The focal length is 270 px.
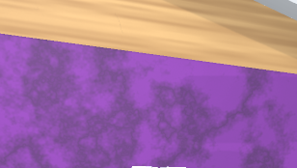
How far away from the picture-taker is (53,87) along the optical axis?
0.506 feet

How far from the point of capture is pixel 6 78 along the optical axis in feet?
0.496

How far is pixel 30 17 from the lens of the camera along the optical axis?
0.147 meters

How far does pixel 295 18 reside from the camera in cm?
16.0

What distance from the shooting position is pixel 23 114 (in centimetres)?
15.5

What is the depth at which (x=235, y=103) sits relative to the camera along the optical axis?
0.167 meters
